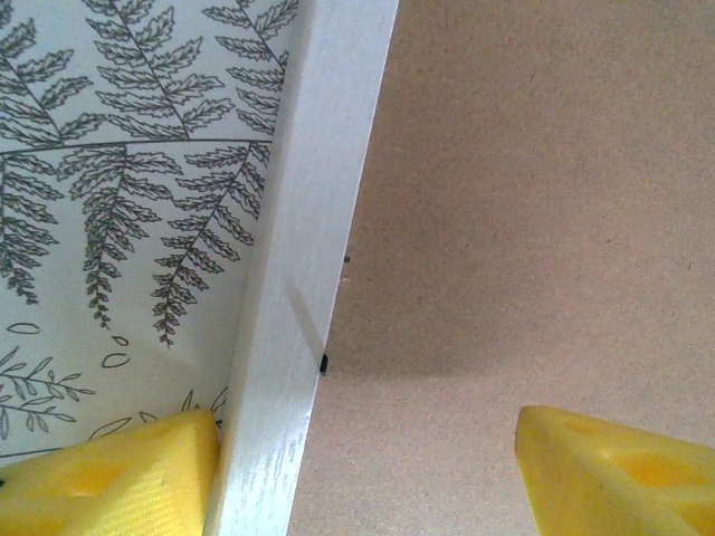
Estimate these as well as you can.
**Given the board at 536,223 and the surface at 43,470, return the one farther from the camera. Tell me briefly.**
I'd go with the board at 536,223.

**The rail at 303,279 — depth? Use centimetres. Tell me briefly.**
Somewhere near 9.7 cm.

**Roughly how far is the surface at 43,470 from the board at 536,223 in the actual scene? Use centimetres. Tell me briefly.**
About 11.5 cm.

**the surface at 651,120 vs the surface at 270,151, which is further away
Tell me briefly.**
The surface at 651,120 is farther.

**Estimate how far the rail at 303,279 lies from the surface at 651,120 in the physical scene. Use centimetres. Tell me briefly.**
10.7 cm or so.

